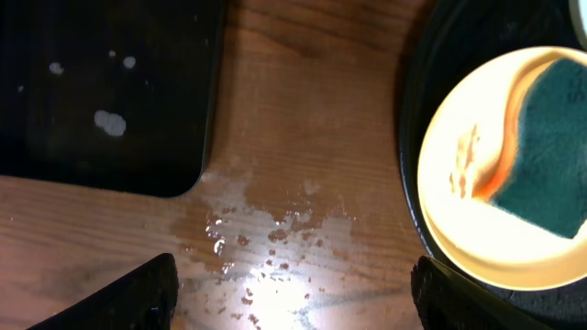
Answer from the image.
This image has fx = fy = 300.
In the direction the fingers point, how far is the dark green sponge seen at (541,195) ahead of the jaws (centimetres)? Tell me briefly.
Estimated 11.1 cm.
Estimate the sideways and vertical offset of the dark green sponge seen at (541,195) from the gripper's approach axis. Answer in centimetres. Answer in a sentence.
It's 17.8 cm to the right and 4.1 cm down in the gripper's frame.
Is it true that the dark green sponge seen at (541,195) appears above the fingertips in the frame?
Yes.
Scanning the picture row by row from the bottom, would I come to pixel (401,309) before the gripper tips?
Yes.
